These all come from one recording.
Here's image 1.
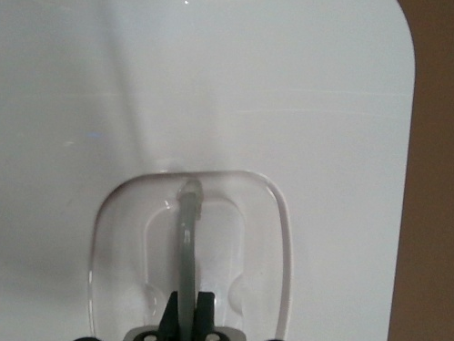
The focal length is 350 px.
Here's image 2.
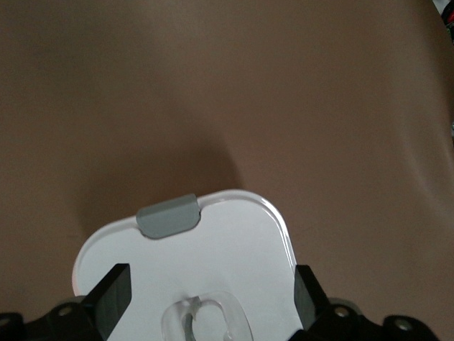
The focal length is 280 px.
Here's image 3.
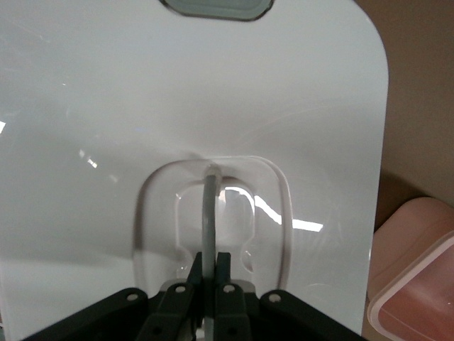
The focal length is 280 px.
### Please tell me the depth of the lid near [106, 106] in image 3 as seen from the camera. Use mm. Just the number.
144

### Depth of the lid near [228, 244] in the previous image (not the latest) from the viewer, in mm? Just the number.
298

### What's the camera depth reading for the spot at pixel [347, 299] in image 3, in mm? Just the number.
199

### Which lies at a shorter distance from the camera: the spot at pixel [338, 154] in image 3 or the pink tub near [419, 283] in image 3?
spot at pixel [338, 154] in image 3

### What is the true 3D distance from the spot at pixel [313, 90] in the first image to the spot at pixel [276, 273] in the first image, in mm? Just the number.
138

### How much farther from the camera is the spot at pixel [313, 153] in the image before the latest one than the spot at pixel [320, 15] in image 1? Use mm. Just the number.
201

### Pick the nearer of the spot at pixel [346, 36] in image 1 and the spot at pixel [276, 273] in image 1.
spot at pixel [276, 273] in image 1

